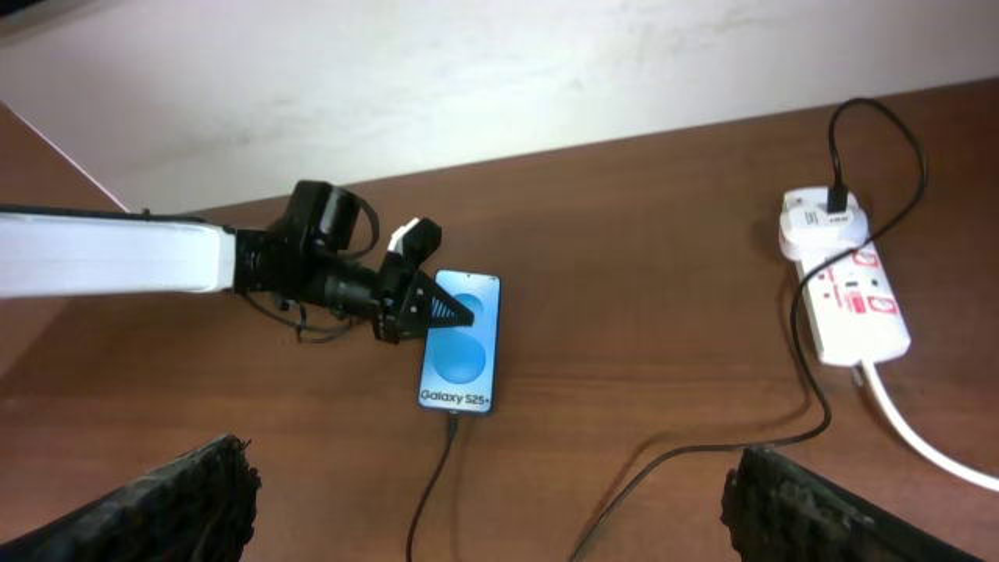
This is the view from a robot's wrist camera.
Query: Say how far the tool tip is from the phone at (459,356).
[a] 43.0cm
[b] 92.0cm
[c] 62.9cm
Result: [a]
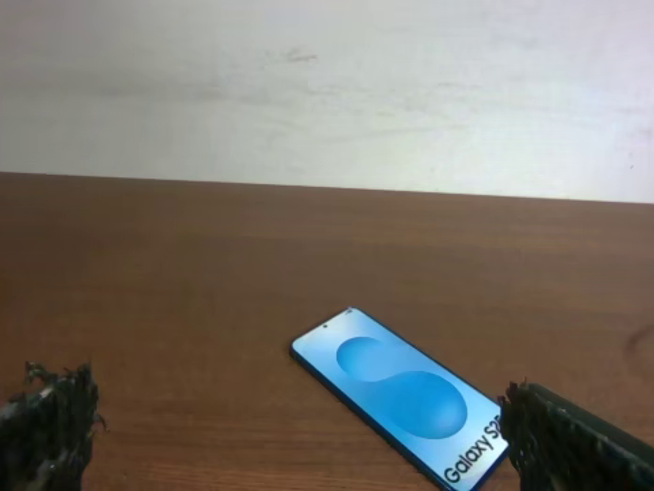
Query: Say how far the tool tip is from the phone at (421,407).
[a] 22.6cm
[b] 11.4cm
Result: [a]
